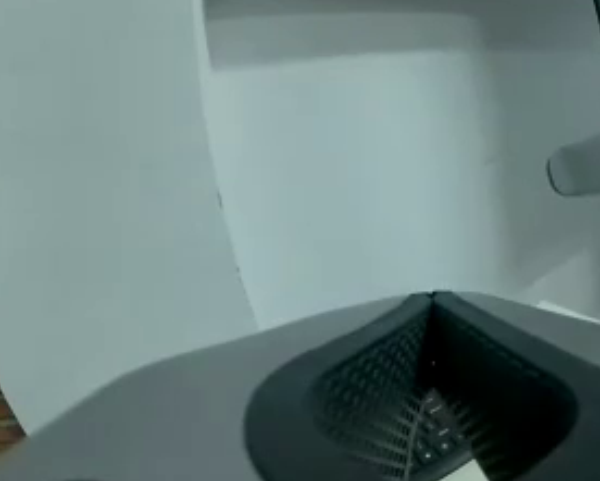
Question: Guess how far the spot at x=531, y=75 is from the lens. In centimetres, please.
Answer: 65.9

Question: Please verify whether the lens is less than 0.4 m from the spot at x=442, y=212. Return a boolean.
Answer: false

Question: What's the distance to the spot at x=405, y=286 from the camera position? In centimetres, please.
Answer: 72.8

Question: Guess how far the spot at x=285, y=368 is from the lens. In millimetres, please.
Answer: 82

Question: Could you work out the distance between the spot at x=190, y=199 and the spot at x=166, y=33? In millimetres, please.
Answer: 211

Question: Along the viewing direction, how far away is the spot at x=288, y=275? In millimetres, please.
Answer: 681

